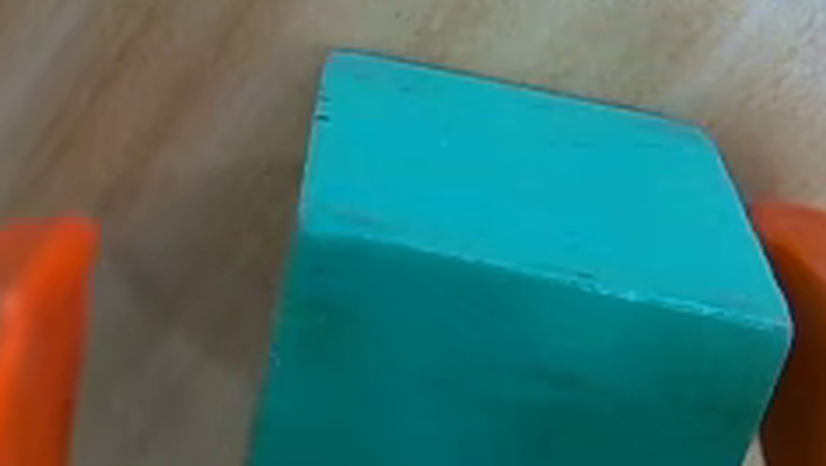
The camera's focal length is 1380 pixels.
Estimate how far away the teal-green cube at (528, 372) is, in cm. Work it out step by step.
Actual span ≈ 3.9 cm
Edges: (277, 323), (758, 418)
Span in pixels = sqrt((758 - 277)^2 + (418 - 323)^2) = 490 px
Depth = focal length * actual span / span in pixels = 1380 * 3.9 / 490 = 11.0 cm
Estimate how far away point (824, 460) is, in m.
0.116
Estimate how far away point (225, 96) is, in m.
0.146
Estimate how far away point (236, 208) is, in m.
0.152
